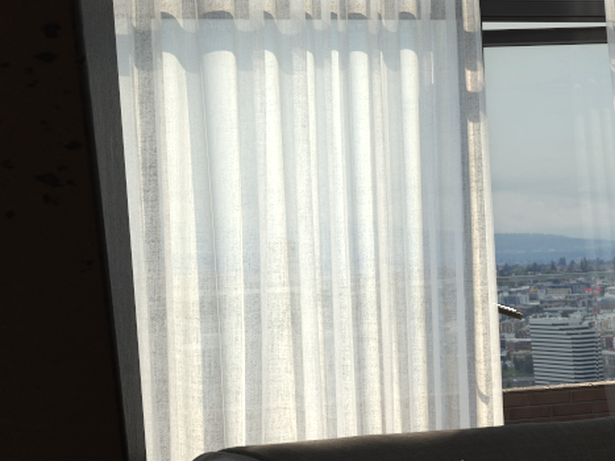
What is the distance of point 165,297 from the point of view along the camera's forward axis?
13.0 ft

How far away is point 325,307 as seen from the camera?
402 cm

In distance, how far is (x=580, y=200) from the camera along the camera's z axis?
15.0ft

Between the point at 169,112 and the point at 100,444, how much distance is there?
11.7ft

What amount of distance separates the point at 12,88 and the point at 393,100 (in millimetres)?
3719

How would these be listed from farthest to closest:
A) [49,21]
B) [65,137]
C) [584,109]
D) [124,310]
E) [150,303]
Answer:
[584,109] > [150,303] > [124,310] > [65,137] > [49,21]

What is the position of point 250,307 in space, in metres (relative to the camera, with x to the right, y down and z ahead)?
(-0.19, 0.26, 3.96)

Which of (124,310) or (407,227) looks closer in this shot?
(124,310)

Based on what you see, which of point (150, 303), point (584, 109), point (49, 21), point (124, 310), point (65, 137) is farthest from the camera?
point (584, 109)

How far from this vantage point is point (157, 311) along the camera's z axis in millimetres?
3942

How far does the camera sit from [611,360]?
14.9 feet

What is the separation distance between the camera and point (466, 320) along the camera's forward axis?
4.19 meters

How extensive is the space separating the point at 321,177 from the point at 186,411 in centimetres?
92

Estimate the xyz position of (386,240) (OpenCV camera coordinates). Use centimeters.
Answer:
(27, 3, 400)

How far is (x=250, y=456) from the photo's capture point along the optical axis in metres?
2.49

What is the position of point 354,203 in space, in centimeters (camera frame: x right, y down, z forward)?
(17, -9, 412)

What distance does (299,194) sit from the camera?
156 inches

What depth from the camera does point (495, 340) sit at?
407 cm

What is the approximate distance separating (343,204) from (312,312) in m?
0.42

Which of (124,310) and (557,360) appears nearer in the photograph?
(124,310)

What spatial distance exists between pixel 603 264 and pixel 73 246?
432 cm

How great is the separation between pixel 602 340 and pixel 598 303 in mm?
149

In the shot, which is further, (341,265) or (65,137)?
(341,265)
